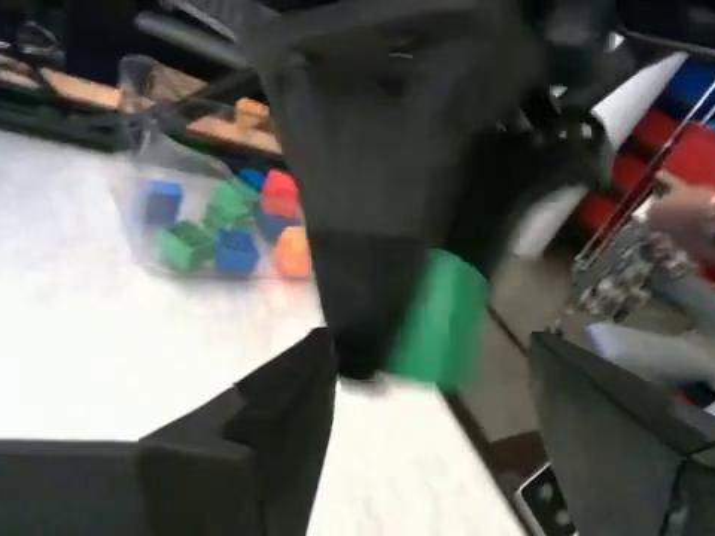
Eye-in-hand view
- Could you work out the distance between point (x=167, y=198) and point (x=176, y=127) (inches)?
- 7.1 inches.
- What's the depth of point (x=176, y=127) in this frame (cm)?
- 48.8 centimetres.
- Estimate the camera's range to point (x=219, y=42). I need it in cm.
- 71.9 centimetres.
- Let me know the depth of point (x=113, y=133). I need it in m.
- 0.477 metres.
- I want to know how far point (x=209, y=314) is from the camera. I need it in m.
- 0.351 metres.
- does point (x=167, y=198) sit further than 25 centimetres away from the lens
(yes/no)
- Yes.
